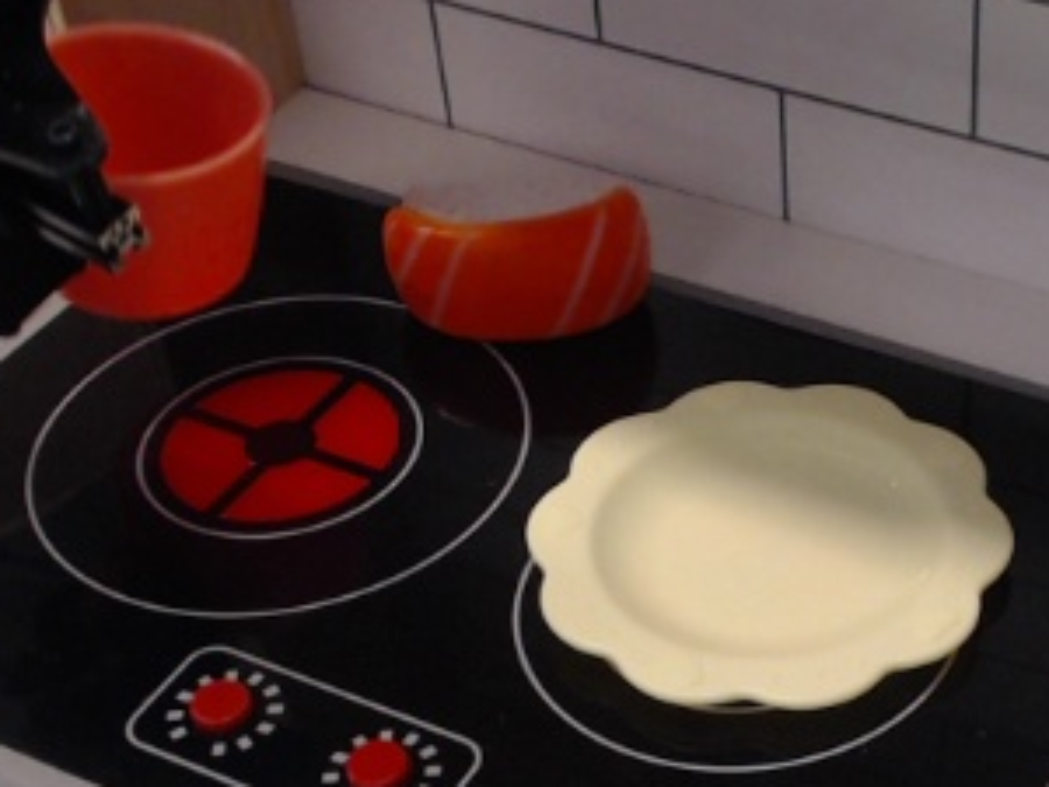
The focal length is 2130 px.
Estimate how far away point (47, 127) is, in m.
0.382
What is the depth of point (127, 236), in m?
0.393
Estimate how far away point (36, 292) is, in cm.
43.1
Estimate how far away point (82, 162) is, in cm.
37.8
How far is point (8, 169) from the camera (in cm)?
37.7
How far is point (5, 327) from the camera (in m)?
0.424
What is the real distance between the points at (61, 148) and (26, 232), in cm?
2.9
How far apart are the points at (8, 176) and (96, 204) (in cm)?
1.5
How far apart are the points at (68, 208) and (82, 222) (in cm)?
0.8
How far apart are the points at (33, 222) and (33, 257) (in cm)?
3.1
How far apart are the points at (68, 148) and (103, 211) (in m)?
0.013
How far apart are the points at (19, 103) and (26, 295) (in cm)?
5.4
